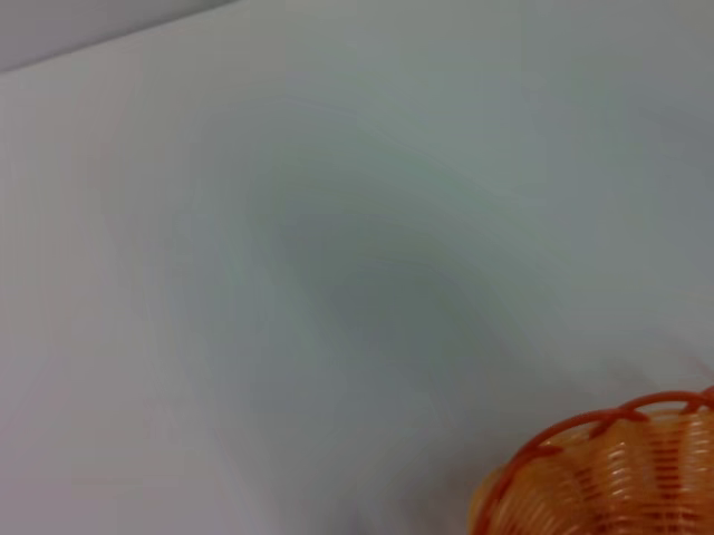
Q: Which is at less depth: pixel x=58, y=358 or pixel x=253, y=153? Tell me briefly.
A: Looks like pixel x=58, y=358.
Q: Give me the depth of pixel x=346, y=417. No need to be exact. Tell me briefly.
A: 27 cm.
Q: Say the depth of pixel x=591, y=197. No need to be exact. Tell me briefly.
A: Estimated at 35 cm.
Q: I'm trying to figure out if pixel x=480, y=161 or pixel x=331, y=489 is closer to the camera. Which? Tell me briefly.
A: That's pixel x=331, y=489.
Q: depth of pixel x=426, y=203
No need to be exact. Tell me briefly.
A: About 33 cm.
